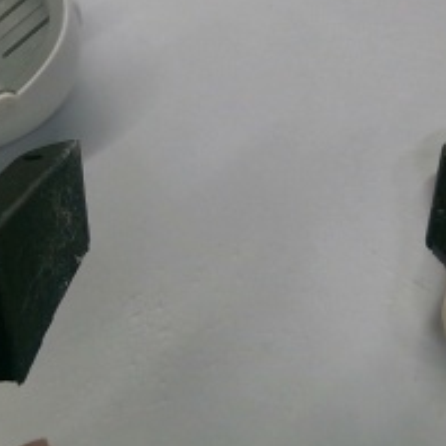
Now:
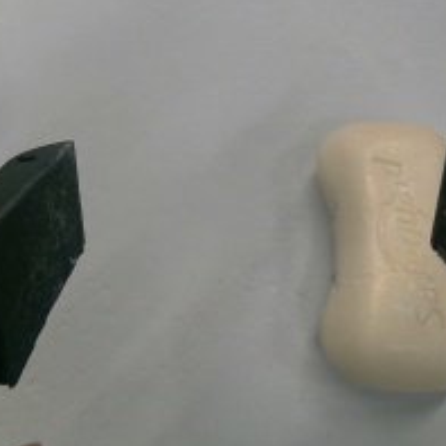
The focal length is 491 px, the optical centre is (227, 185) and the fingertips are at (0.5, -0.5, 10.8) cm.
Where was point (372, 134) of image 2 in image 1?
out of view
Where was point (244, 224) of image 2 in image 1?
[365, 213]
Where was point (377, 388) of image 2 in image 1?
out of view
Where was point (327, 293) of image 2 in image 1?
out of view
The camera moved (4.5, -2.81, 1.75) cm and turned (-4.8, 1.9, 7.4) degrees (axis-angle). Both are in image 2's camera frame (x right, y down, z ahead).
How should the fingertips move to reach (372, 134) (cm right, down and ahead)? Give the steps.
Match in image 1: out of view, so can't triangulate
Depth by eye ≈ 17.0 cm
Right of the camera = (x - centre x) × depth / focal length = (372 - 227) × 17.0 / 491 = 5.0 cm
Down from the camera = (y - centre y) × depth / focal length = (134 - 185) × 17.0 / 491 = -1.8 cm
Offset = (right, down, depth) - fingertips = (5.0, -1.8, 17.0) - (0.5, -0.5, 10.8) = (4.5, -1.3, 6.2) cm
Between the fingers? no
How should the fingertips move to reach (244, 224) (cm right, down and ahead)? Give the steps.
Match in image 1: (365, 213)
Lens distortion: small
Corrected for the turn = (365, 213) rotated by (4.8, -1.9, -7.4) degrees = (347, 155)
Parallax in x = 347 - 244 = 103 px
Pixels from centre = 347 - 227 = 120 px
Depth = (focal length × move right - pixels from centre × move ahead) / parallax = (491 × 4.5 - 120 × 1.75) / 103 = (2209.5 - 210) / 103 = 1999.5 / 103 = 19.4 cm
Right of the camera = (x - centre x) × depth / focal length = (244 - 227) × 19.4 / 491 = 0.7 cm
Down from the camera = (y - centre y) × depth / focal length = (224 - 185) × 19.4 / 491 = 1.5 cm
Offset = (right, down, depth) - fingertips = (0.7, 1.5, 19.4) - (0.5, -0.5, 10.8) = (0.2, 2.0, 8.6) cm
Between the fingers? no
